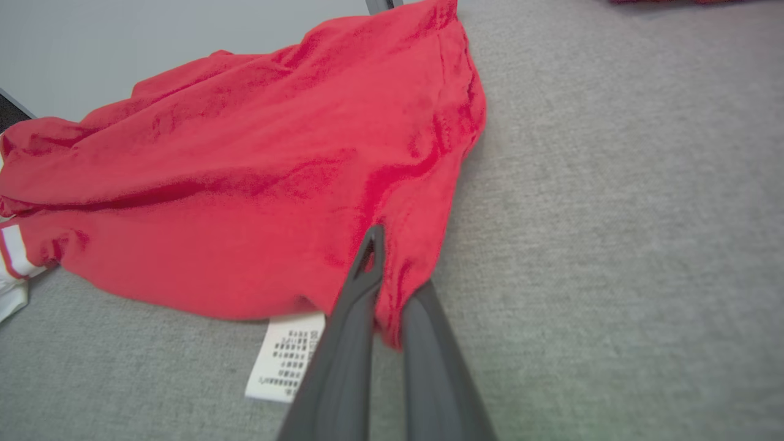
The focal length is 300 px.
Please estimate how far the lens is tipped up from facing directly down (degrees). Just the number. 39
